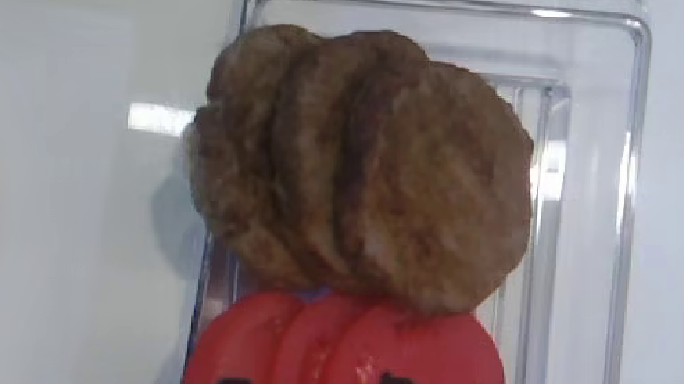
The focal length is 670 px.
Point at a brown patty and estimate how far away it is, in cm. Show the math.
Pixel: (433, 187)
Edge pixels: (431, 312), (436, 64)
Apparent size = sqrt((436 - 431)**2 + (312 - 64)**2) = 248 px
True size ~ 8.1 cm
Depth = focal length * true size / apparent size = 670 * 8.1 / 248 = 21.9 cm
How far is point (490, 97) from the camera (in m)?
0.23
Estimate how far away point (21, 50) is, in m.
0.27
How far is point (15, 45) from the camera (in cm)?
27.0
